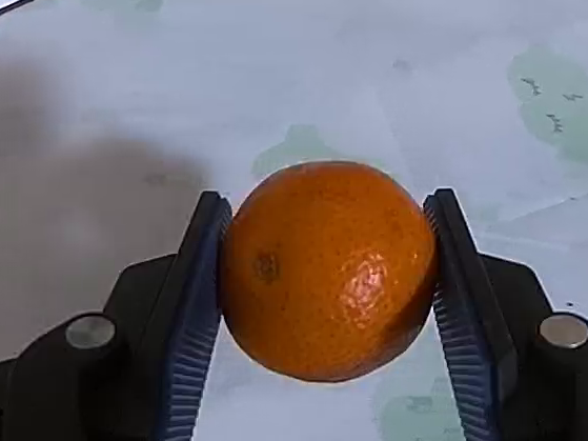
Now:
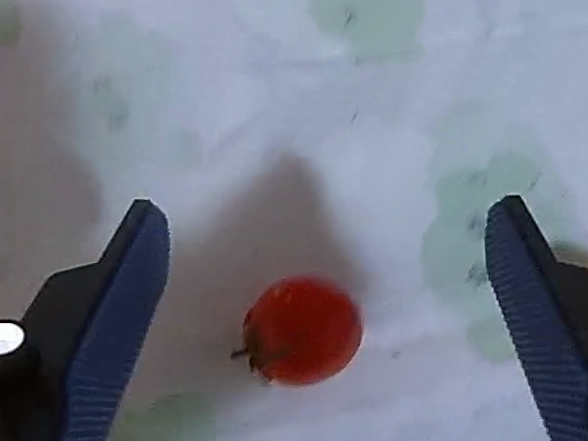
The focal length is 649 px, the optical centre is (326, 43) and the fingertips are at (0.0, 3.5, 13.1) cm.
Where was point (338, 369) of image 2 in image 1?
out of view
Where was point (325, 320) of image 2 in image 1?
out of view
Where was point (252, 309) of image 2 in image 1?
out of view
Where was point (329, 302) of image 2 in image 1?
out of view
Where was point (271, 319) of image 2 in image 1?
out of view
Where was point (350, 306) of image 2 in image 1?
out of view
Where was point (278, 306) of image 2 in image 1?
out of view
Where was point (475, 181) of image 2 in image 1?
[419, 406]
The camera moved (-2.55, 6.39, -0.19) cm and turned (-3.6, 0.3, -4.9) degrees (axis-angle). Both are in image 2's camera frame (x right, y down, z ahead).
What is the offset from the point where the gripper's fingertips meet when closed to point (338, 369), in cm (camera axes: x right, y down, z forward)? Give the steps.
In image 1: out of view, so can't triangulate
Estimated depth: about 13.8 cm
Right of the camera: about 0.3 cm
Down from the camera: about 7.6 cm
From the fingertips = (right, down, depth) - fingertips = (0.3, 7.6, 13.8) - (0.0, 3.5, 13.1) = (0.3, 4.1, 0.7) cm
Between the fingers? no
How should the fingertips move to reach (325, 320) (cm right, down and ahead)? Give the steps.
In image 1: out of view, so can't triangulate
Estimated depth: about 13.7 cm
Right of the camera: about 0.0 cm
Down from the camera: about 6.3 cm
From the fingertips = (right, down, depth) - fingertips = (0.0, 6.3, 13.7) - (0.0, 3.5, 13.1) = (0.0, 2.8, 0.6) cm
Between the fingers? no
